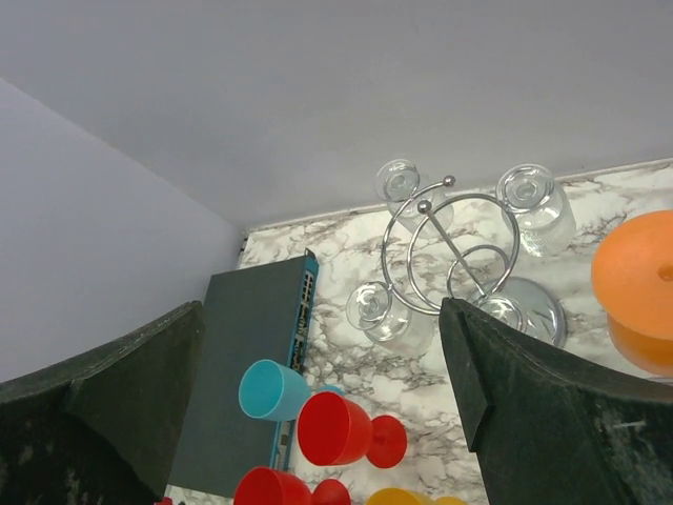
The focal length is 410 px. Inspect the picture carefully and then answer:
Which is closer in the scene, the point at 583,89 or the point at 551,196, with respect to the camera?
the point at 551,196

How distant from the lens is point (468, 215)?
718 mm

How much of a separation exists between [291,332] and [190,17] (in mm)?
521

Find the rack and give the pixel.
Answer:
(453, 246)

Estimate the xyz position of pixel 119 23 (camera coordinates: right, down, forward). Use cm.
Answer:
(-30.4, -32.0, 56.2)

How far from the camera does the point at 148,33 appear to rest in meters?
0.567

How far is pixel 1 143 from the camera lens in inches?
27.03

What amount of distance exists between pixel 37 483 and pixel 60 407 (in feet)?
0.039

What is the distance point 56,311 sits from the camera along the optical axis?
72.8 cm

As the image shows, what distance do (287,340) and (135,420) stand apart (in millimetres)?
676

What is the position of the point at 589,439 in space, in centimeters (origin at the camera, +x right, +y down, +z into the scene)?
(3.8, 2.8, 6.2)

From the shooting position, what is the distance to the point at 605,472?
0.201 feet

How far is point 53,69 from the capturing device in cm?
66.8

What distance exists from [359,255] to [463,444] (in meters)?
0.388

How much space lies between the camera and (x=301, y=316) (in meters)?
0.787

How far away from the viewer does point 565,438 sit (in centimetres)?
6.9

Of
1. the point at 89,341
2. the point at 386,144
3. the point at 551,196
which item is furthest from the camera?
the point at 89,341

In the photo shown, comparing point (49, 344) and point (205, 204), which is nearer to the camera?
point (49, 344)
